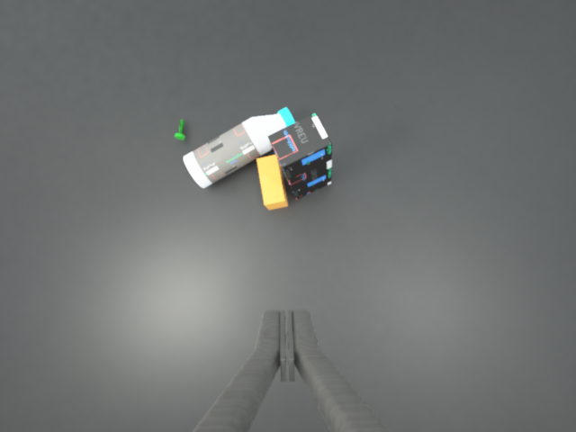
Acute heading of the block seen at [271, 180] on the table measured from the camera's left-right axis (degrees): 80
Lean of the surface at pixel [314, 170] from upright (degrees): 0
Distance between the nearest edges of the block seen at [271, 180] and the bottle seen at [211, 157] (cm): 0.7
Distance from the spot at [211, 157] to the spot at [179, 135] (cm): 9.4
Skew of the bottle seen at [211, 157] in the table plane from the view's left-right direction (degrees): 29
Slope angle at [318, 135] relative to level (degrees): 0
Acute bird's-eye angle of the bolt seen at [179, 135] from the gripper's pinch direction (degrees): 83
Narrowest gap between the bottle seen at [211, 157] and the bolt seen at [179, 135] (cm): 4.5
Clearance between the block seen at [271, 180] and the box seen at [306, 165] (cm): 0.4
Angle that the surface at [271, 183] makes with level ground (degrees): 0
